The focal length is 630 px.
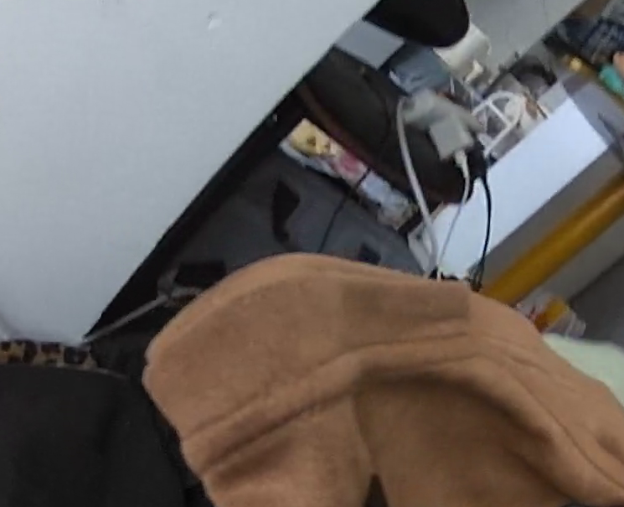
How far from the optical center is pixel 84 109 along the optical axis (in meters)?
0.437

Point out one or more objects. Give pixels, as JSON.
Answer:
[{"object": "brown garment", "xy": [410, 394]}]

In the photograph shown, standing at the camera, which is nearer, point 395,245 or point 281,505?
point 281,505

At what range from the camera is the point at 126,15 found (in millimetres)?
401

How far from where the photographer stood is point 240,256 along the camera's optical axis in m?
0.786

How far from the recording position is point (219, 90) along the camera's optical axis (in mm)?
460

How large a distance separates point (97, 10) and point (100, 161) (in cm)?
12.7

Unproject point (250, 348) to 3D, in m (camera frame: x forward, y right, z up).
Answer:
(0.107, -0.011, -0.017)

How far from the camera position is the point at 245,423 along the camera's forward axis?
0.103 meters

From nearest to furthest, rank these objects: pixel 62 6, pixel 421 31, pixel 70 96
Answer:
1. pixel 62 6
2. pixel 70 96
3. pixel 421 31

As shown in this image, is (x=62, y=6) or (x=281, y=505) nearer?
(x=281, y=505)

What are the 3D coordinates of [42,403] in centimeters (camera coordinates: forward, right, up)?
(44.8, -21.9, -11.5)

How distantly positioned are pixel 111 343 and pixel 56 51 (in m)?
0.299

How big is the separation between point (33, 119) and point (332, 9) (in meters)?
0.237

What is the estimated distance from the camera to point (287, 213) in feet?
2.574

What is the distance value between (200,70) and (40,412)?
0.292 m

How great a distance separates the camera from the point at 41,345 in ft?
1.641

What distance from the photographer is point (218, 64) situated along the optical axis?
17.64 inches
